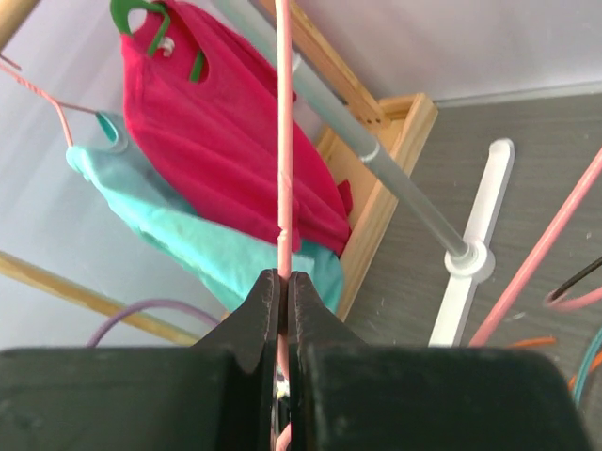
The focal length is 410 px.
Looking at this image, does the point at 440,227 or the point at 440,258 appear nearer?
the point at 440,227

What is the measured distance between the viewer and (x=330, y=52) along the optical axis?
0.684 m

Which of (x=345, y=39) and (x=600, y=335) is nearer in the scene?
(x=600, y=335)

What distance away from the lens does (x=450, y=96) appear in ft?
2.372

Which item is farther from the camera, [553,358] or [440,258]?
[440,258]

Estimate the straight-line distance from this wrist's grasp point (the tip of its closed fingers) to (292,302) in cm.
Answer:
4.3

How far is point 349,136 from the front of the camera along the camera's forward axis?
0.370 metres

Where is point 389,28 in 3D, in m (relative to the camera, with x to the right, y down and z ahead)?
(0.144, -0.320, 0.665)

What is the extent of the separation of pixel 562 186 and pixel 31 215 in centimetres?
72.8

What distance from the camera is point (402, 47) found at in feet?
2.260

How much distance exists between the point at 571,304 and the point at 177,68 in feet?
1.802

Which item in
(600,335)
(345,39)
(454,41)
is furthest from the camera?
(345,39)

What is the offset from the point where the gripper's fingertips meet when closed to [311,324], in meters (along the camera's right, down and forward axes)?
(0.009, 0.002, -0.058)

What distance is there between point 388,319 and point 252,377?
571mm

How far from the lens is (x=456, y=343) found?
19.56 inches

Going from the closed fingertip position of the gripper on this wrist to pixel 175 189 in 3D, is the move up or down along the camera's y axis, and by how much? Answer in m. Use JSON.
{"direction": "up", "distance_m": 0.058}

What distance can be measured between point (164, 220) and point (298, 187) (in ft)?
0.949

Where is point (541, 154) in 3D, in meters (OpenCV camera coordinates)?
(0.322, -0.095, 0.551)

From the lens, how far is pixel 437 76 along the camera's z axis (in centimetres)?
70.7

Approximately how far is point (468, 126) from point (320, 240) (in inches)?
12.27

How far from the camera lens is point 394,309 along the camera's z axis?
58.8cm

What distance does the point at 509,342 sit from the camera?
463 mm

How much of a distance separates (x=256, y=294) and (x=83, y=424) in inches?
3.30

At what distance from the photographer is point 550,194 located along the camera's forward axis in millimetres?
516

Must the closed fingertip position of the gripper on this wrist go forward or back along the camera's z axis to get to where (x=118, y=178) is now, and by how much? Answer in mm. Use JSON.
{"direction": "forward", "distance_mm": 205}

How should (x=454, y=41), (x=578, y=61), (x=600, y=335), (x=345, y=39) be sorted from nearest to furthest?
1. (x=600, y=335)
2. (x=578, y=61)
3. (x=454, y=41)
4. (x=345, y=39)

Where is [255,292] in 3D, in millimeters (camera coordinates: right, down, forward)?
(-13, 19, 115)
